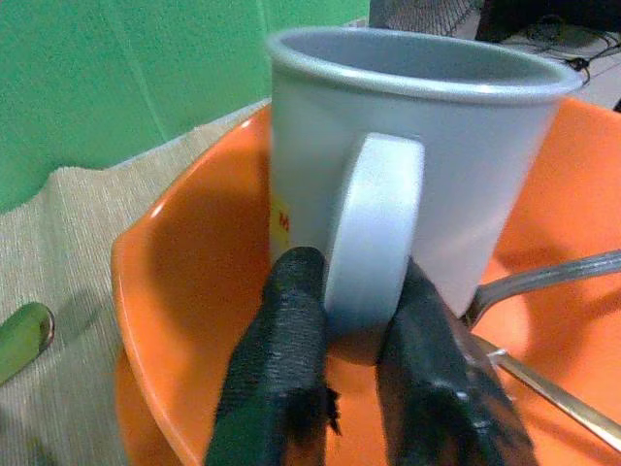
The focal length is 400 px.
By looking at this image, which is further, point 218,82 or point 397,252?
point 218,82

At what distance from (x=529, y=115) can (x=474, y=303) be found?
83 mm

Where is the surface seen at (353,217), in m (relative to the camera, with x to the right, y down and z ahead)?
(0.007, -0.003, 0.069)

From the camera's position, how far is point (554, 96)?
4.01 inches

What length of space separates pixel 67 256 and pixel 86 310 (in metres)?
0.04

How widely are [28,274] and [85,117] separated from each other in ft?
0.30

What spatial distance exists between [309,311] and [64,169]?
23.1 centimetres

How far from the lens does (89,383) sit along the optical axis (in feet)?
0.53

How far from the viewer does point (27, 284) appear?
207 millimetres

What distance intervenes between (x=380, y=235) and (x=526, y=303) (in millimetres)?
130

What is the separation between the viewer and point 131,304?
0.379 ft

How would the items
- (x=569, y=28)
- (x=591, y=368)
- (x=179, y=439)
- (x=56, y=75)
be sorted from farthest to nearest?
(x=569, y=28) > (x=56, y=75) > (x=591, y=368) > (x=179, y=439)

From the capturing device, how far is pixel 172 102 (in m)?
0.24

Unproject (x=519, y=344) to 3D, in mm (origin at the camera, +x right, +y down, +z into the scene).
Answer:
(84, 45, 160)

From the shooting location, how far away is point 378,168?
0.08 meters

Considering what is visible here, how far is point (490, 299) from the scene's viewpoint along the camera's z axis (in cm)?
15.7

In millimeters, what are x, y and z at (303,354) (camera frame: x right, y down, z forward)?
(-2, 19, 61)

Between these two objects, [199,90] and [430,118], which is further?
[199,90]

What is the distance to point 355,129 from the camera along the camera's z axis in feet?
0.28

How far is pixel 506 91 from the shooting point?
8.6cm

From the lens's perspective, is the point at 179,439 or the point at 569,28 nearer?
the point at 179,439

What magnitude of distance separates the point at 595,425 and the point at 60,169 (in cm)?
27.3

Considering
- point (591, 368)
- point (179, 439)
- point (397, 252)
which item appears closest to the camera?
point (397, 252)
